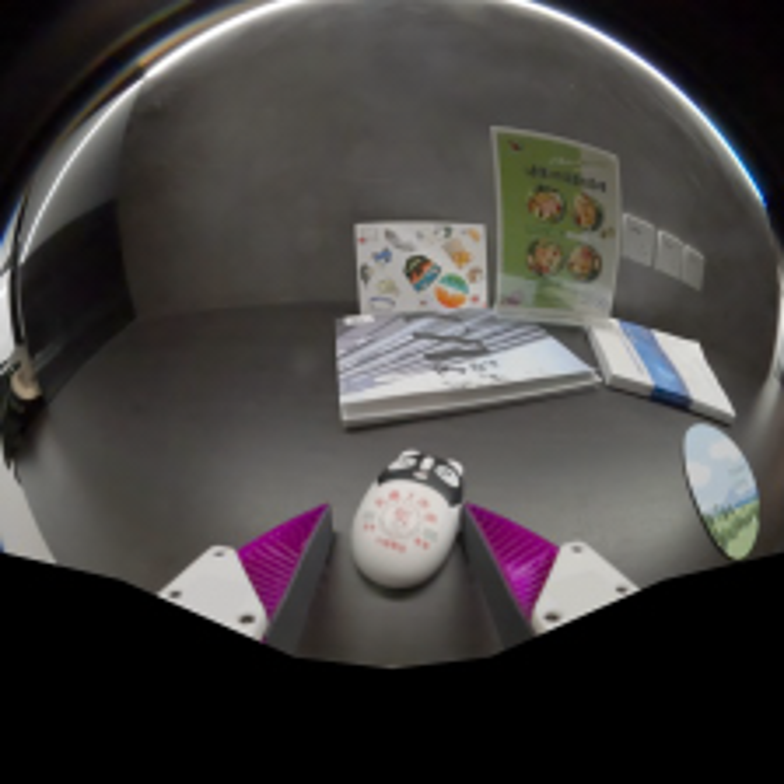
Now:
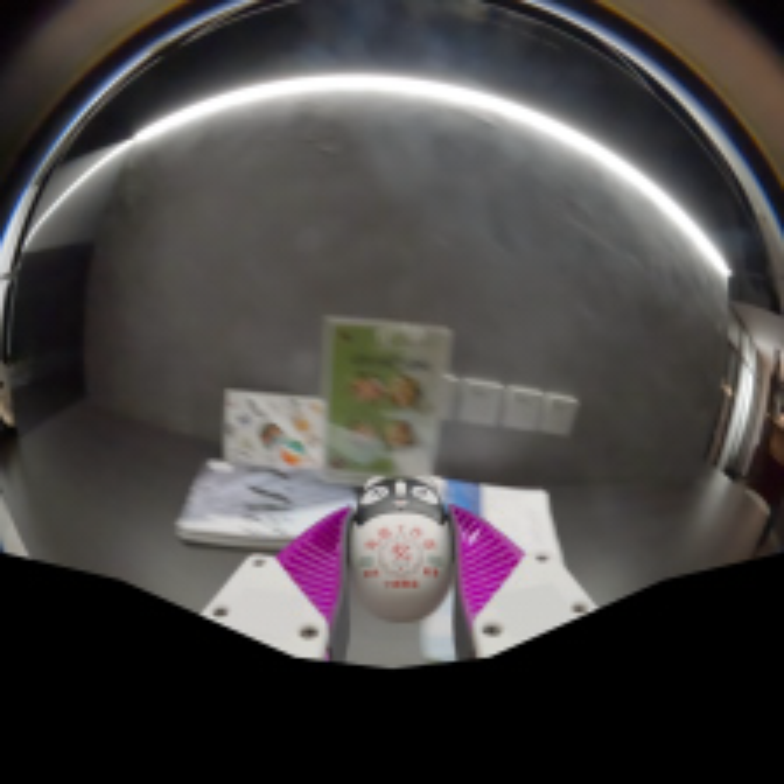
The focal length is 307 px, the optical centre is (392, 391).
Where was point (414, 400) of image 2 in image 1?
[597, 223]
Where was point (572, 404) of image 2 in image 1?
[700, 259]
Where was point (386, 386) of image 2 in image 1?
[568, 204]
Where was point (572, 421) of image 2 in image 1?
[702, 276]
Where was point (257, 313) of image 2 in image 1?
[381, 137]
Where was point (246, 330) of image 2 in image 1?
[369, 157]
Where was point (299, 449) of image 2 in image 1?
[459, 287]
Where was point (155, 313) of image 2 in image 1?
[228, 175]
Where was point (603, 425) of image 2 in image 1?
[721, 289]
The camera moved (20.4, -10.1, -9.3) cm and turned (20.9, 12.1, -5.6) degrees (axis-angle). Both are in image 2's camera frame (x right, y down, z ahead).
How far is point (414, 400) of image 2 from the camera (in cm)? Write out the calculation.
Same point in image 1: (597, 223)
Lens distortion: too large to triangulate
Estimated depth ≈ 54.8 cm
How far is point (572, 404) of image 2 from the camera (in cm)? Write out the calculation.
Same point in image 1: (700, 259)
Lens distortion: too large to triangulate
Estimated depth ≈ 63.1 cm
